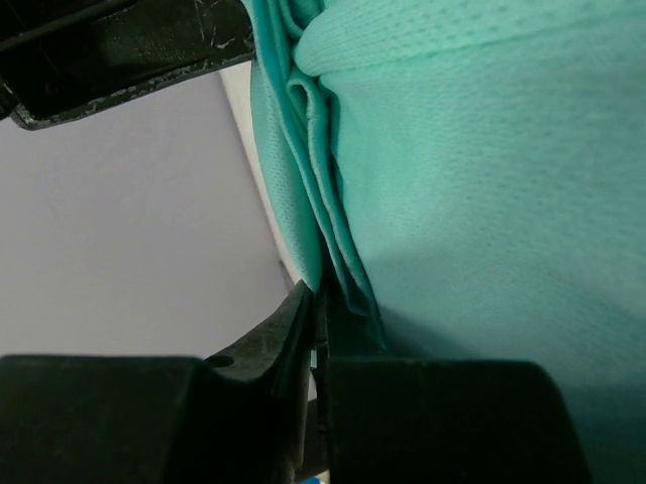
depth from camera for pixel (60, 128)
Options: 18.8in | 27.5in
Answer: 18.8in
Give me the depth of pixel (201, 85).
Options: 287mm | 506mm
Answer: 506mm
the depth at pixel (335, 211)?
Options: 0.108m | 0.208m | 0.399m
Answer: 0.108m
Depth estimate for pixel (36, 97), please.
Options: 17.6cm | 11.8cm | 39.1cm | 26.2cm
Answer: 11.8cm
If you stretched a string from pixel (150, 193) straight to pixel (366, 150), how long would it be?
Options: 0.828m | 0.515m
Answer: 0.515m
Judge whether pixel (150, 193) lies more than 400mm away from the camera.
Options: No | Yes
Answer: Yes
